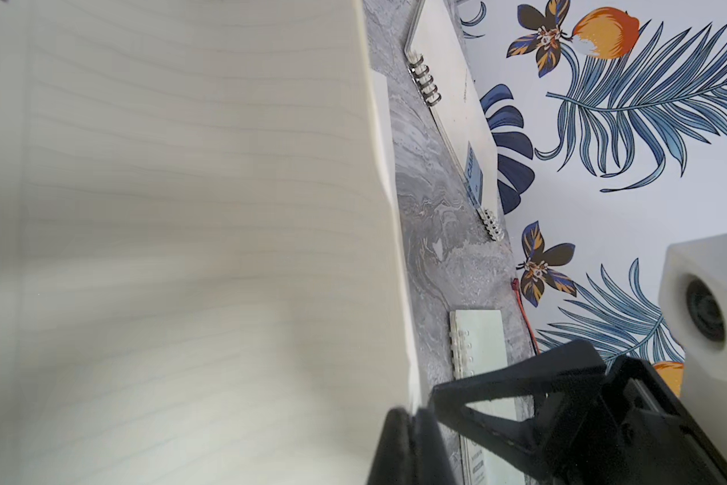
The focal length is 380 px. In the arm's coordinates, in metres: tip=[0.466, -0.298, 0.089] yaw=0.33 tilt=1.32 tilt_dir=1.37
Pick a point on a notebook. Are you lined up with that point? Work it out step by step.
Notebook: pixel (424, 56)
Spot straight below the gripper: (216, 436)
Offset right in the picture ~ 0.122 m
Offset up in the picture ~ 0.292 m
Picture right, in the arm's axes = (cos(yaw), sin(yaw)) = (cos(0.33), sin(0.33)) = (0.946, 0.324)
Picture up, in the arm's axes = (-sin(yaw), cos(yaw)) = (-0.324, 0.946)
Move = offset right * picture right + offset up * picture up = 0.122 * (0.946, 0.324) + 0.292 * (-0.324, 0.946) = (0.021, 0.316) m
Target = tip + move = (0.466, -0.298) + (0.021, 0.316) = (0.487, 0.018) m
Length of the move = sqrt(0.021**2 + 0.316**2) = 0.317 m
Lined up (within 0.02 m)? 0.317 >= 0.02, so no
